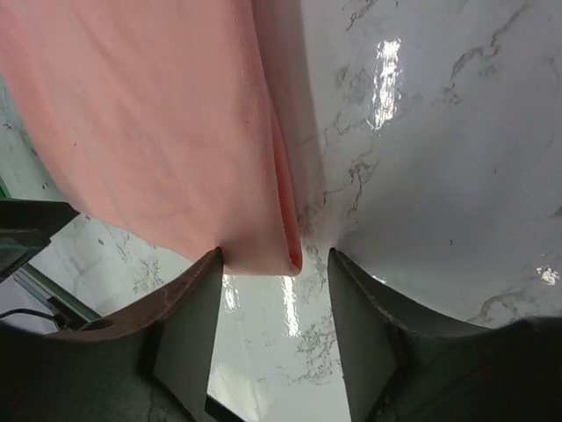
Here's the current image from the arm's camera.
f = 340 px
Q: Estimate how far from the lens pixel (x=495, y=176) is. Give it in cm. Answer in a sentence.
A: Relative to the camera, pixel (x=495, y=176) sits at a depth of 10.1 cm.
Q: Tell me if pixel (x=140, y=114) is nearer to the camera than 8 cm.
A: nope
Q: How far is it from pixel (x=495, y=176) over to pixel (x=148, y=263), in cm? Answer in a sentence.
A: Going straight from pixel (x=495, y=176) to pixel (x=148, y=263) covers 24.4 cm.
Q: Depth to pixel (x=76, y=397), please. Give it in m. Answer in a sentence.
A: The depth of pixel (x=76, y=397) is 0.047 m.
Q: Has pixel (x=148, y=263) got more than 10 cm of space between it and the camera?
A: yep
